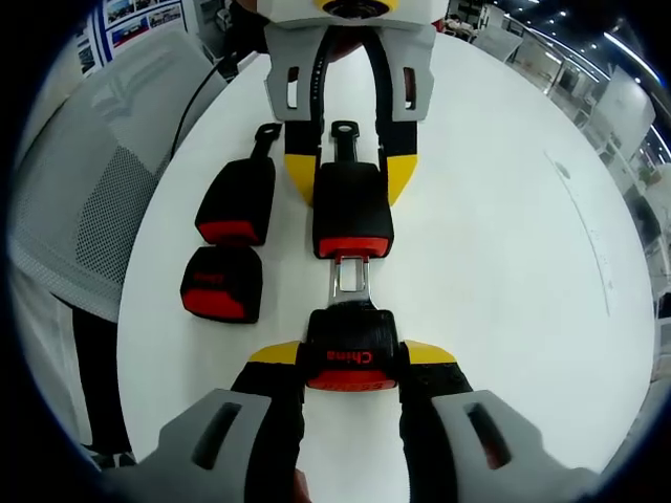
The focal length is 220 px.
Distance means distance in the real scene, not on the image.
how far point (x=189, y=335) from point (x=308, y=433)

approx. 10.5 centimeters

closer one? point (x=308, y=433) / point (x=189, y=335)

point (x=308, y=433)

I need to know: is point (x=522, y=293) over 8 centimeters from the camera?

yes

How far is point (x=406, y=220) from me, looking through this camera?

approx. 17.3 centimeters

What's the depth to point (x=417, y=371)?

approx. 7.7 centimeters

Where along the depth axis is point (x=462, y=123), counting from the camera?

approx. 23.3 centimeters

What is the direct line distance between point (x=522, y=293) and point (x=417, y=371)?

approx. 14.8 centimeters

